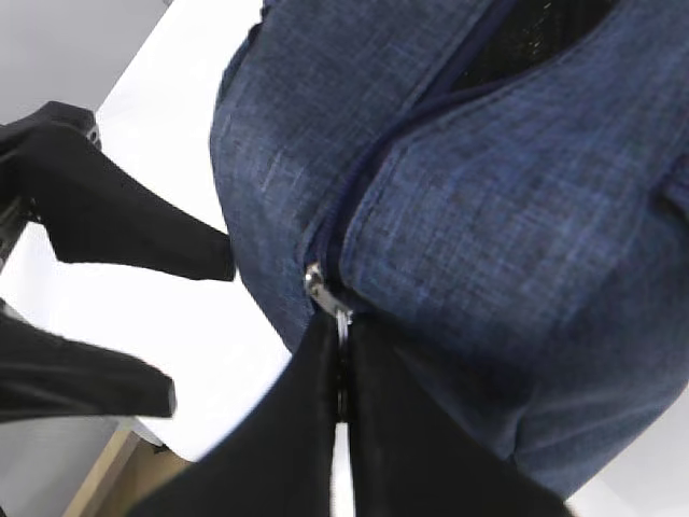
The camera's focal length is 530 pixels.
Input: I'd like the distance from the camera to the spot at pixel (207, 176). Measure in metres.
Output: 0.514
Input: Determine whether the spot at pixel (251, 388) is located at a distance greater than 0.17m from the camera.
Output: Yep.
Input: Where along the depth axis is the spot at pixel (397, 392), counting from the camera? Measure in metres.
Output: 0.084
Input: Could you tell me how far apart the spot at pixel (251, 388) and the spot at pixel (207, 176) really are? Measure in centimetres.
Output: 22.0
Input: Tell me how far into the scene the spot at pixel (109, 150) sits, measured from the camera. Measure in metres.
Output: 0.631
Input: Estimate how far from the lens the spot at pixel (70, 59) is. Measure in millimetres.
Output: 998
